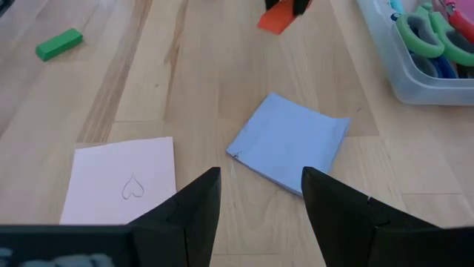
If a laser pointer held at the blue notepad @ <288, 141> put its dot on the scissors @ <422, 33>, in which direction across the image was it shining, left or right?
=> right
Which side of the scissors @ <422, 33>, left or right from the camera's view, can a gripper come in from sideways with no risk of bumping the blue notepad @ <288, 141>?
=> right
